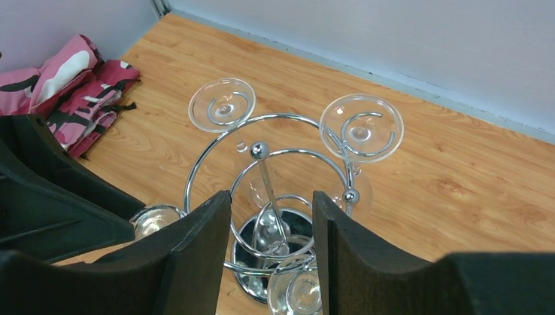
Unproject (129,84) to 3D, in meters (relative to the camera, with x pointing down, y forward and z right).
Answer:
(-0.155, 0.692, -0.315)

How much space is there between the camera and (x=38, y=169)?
0.249m

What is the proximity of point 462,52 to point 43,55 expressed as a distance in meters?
0.797

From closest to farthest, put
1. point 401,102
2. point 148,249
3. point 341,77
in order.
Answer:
point 148,249 → point 401,102 → point 341,77

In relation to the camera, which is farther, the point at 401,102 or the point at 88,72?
the point at 88,72

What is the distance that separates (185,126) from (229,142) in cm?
10.2

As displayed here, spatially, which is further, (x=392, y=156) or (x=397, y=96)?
(x=397, y=96)

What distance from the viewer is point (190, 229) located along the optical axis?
0.097 metres

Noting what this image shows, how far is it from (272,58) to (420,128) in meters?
0.335

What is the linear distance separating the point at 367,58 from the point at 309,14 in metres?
0.142

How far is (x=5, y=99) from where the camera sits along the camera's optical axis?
0.580 metres

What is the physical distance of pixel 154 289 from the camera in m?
0.062

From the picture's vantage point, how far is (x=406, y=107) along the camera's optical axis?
0.593 metres

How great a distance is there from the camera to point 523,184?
49.5 cm

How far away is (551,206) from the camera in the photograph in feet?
1.553

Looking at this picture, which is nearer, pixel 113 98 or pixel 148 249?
pixel 148 249

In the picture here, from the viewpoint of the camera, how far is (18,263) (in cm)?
3.5

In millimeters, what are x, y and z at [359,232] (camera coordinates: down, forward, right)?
(22, 95, 24)

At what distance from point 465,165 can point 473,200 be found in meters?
0.061

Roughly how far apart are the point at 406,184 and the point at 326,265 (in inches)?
18.08

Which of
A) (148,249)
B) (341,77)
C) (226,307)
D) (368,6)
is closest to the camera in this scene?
(148,249)

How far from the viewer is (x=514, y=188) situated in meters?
0.494

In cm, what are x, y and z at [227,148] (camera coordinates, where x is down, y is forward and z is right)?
(-1.6, 59.2, -9.1)
